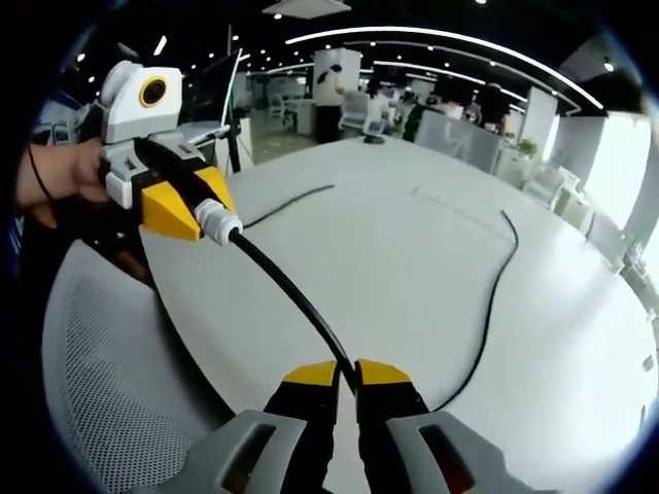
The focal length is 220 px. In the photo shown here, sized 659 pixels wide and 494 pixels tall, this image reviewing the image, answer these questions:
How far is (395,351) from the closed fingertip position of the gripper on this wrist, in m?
0.130

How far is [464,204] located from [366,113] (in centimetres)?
258.8

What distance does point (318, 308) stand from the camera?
0.878ft

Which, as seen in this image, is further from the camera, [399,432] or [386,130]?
[386,130]

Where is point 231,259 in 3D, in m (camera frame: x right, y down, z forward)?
(-0.173, 0.007, 0.318)

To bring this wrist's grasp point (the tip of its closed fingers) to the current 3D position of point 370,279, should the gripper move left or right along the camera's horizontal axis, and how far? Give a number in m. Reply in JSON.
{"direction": "right", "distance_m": 0.040}

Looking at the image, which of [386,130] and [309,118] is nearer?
[386,130]

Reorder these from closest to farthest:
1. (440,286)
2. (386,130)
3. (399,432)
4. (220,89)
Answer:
1. (399,432)
2. (440,286)
3. (220,89)
4. (386,130)

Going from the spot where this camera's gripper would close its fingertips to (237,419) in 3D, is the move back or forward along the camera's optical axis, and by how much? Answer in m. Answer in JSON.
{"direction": "back", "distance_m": 0.078}

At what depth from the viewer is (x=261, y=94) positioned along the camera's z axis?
3.873m

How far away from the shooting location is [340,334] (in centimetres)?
24.2

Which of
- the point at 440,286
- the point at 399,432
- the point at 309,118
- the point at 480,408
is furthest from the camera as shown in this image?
the point at 309,118

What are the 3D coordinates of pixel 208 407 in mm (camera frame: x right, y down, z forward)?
(-142, 165, 161)

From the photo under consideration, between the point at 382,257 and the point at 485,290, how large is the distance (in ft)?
0.614

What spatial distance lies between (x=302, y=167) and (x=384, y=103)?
9.450 ft

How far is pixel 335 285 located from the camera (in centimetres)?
29.7

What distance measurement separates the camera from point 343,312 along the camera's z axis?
26.6 cm

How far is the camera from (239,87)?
3454 mm

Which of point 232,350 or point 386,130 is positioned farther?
point 386,130

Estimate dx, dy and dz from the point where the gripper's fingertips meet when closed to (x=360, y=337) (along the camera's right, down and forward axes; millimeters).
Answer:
(21, 33, 116)

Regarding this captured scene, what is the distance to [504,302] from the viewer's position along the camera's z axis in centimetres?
28.2

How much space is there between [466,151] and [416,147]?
10.43 inches

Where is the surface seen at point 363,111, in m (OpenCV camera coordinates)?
(0.330, -1.925, 2.442)

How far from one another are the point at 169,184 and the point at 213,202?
36 millimetres

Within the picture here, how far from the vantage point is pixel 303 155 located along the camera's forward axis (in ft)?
2.300

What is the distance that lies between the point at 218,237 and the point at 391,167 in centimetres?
67.5

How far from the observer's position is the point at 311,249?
0.347m
